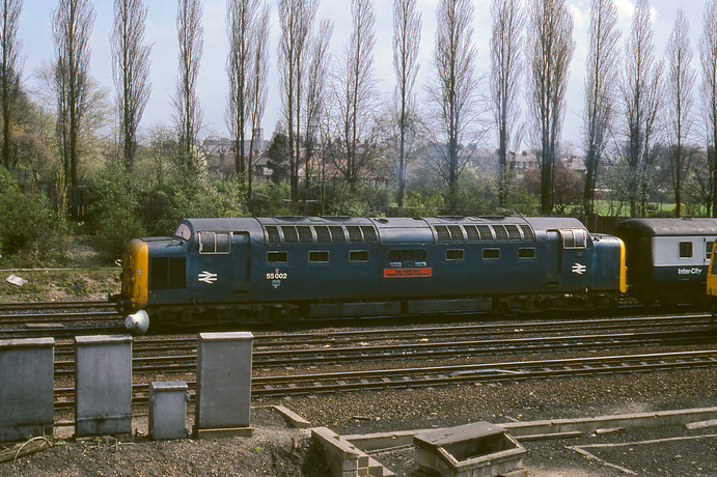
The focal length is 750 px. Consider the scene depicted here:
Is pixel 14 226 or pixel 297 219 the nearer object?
pixel 297 219

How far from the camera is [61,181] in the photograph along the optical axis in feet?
115

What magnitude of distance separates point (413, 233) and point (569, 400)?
940 centimetres

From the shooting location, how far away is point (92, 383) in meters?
10.3

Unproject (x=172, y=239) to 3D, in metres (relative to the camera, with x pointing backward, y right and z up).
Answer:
(-20.76, -5.13, -0.01)

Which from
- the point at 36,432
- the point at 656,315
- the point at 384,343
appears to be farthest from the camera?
the point at 656,315

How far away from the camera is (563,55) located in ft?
145

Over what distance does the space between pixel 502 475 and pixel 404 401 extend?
3.95 metres

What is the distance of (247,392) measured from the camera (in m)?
10.9

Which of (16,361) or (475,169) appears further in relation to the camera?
(475,169)

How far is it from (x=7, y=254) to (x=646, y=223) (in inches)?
1038

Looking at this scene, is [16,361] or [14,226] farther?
[14,226]

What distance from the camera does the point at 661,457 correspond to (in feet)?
38.6

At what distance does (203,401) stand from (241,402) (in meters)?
0.54

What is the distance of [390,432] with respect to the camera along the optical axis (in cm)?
1215

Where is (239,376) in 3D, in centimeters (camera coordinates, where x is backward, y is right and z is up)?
(-1085, -172, -199)

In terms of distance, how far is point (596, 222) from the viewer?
45326mm

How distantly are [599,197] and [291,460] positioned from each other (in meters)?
53.9

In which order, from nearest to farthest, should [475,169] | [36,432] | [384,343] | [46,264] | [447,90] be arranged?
1. [36,432]
2. [384,343]
3. [46,264]
4. [447,90]
5. [475,169]

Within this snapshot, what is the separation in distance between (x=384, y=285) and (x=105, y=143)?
2069 inches

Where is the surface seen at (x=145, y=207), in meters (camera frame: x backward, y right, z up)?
(-38.66, -10.95, 1.58)

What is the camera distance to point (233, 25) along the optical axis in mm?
42837

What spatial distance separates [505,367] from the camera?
56.5 feet
